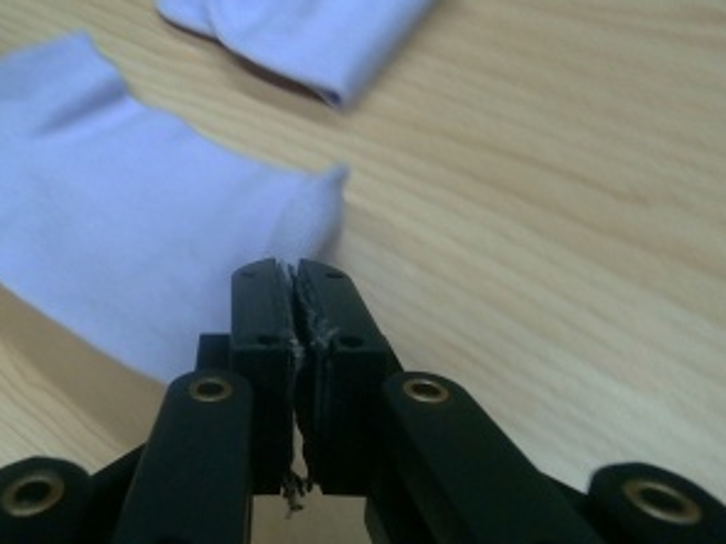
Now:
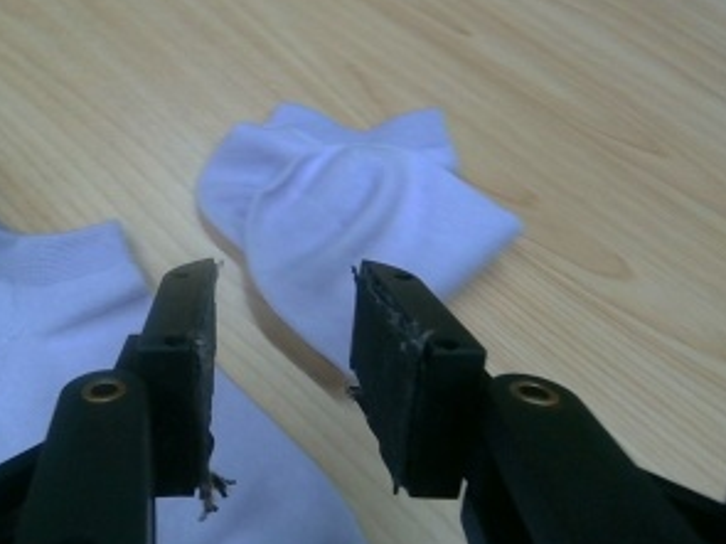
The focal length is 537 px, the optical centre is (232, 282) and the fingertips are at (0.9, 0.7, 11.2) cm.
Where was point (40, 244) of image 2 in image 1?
[12, 62]
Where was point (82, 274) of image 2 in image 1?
[59, 77]
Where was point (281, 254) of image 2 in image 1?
[248, 20]
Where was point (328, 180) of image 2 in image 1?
out of view
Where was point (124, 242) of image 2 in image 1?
[95, 48]
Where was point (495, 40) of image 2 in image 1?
out of view
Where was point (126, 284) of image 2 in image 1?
[103, 76]
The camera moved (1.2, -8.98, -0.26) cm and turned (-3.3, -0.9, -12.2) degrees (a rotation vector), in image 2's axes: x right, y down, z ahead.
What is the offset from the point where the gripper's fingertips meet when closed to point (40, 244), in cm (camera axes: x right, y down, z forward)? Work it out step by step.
Same point in image 1: (12, 62)
Lens distortion: small
Without the rotation = (12, 62) rotated by (3.3, 0.9, 12.2) degrees = (71, -16)
Disparity in y = -16 − 244 = -260 px
Pixels from centre = -16 − 282 = -298 px
Depth = (focal length × move down − pixels from centre × move ahead) / disparity = (537 × (-8.98) − (-298) × (-0.26)) / (-260) = (-4822.26 − 77.48) / (-260) = -4899.74 / (-260) = 18.8 cm
Right of the camera = (x − centre x) × depth / focal length = (40 − 232) × 18.8 / 537 = -6.7 cm
Down from the camera = (y − centre y) × depth / focal length = (244 − 282) × 18.8 / 537 = -1.3 cm
From the fingertips = (right, down, depth) − fingertips = (-6.7, -1.3, 18.8) − (0.9, 0.7, 11.2) = (-7.6, -2.0, 7.6) cm
Between the fingers? no
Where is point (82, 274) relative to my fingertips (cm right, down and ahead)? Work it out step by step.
Same point in image 1: (59, 77)
Lens distortion: small
Without the rotation = (59, 77) rotated by (3.3, 0.9, 12.2) degrees = (115, 10)
Disparity in y = 10 − 274 = -264 px
Pixels from centre = 10 − 282 = -272 px
Depth = (focal length × move down − pixels from centre × move ahead) / disparity = (537 × (-8.98) − (-272) × (-0.26)) / (-264) = (-4822.26 − 70.72) / (-264) = -4892.98 / (-264) = 18.5 cm
Right of the camera = (x − centre x) × depth / focal length = (82 − 232) × 18.5 / 537 = -5.2 cm
Down from the camera = (y − centre y) × depth / focal length = (274 − 282) × 18.5 / 537 = -0.3 cm
From the fingertips = (right, down, depth) − fingertips = (-5.2, -0.3, 18.5) − (0.9, 0.7, 11.2) = (-6.1, -1.0, 7.3) cm
Between the fingers? no
